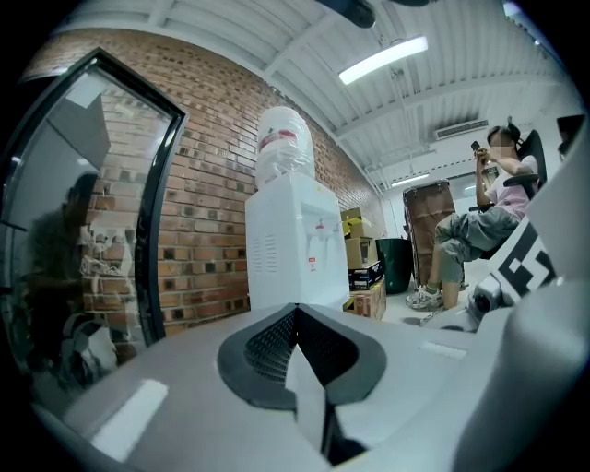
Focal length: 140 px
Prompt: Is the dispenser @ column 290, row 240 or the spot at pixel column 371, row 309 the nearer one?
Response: dispenser @ column 290, row 240

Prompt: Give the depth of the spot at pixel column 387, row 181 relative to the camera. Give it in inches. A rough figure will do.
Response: 157

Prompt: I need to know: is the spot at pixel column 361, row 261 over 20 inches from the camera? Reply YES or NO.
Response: YES.

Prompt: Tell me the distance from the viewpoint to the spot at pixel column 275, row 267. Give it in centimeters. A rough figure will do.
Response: 40

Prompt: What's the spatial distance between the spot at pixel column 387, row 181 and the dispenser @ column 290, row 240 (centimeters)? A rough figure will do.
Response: 515

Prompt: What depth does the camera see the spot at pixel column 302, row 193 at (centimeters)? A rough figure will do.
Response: 39

